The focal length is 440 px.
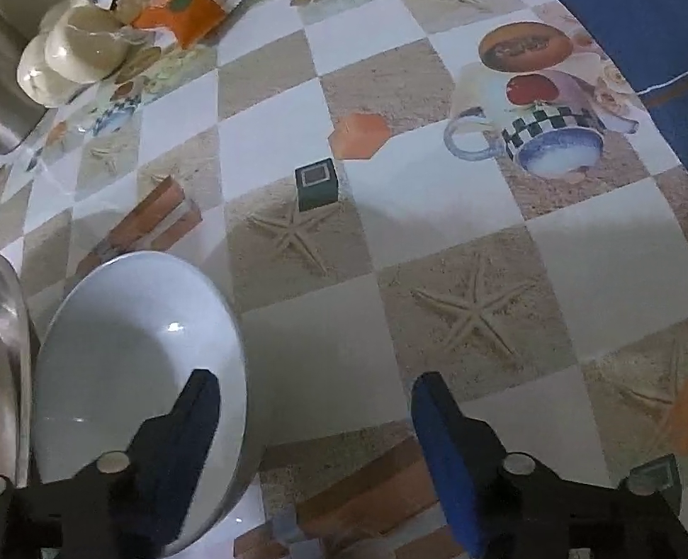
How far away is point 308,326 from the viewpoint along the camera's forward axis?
0.18m

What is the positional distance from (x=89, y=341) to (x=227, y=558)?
114 mm

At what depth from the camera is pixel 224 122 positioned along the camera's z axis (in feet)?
0.81

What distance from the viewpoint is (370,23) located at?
0.24 m

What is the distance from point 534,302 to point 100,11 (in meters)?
0.42

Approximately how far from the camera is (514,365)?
0.15 meters

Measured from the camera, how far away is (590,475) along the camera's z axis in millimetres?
127

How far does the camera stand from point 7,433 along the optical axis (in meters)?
0.14

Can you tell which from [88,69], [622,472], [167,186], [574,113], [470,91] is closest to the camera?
[622,472]

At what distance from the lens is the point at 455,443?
0.282 feet

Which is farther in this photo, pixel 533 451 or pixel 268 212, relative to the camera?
pixel 268 212

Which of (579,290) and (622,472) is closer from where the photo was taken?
(622,472)

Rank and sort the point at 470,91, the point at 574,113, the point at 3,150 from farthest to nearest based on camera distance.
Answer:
the point at 3,150 → the point at 470,91 → the point at 574,113

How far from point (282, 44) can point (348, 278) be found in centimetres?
17.7

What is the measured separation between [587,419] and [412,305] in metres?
0.08

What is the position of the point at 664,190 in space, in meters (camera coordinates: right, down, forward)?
(0.142, -0.037, 0.150)

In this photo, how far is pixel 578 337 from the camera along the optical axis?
0.15 meters

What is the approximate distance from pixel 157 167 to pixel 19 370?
152 millimetres

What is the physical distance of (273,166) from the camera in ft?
0.72

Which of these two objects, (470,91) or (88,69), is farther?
(88,69)

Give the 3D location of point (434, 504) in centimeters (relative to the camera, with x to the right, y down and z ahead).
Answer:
(3.4, 8.2, 14.2)

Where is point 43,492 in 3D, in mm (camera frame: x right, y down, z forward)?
(-59, 44, 64)

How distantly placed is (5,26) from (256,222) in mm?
410
